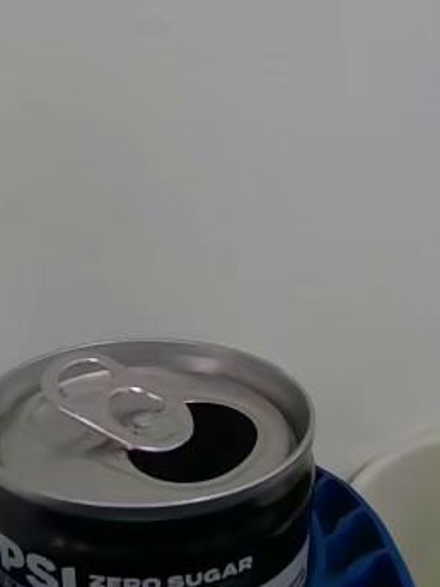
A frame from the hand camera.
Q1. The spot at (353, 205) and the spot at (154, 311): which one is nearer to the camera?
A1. the spot at (154, 311)

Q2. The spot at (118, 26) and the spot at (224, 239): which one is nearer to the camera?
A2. the spot at (118, 26)

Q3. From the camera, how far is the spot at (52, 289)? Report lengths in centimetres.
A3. 21.4 centimetres

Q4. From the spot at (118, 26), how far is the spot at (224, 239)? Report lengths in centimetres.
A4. 8.3 centimetres

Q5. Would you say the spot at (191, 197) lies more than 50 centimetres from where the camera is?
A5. no

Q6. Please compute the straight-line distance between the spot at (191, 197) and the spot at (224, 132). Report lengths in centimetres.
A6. 2.5 centimetres

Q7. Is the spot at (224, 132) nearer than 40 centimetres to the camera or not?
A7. yes

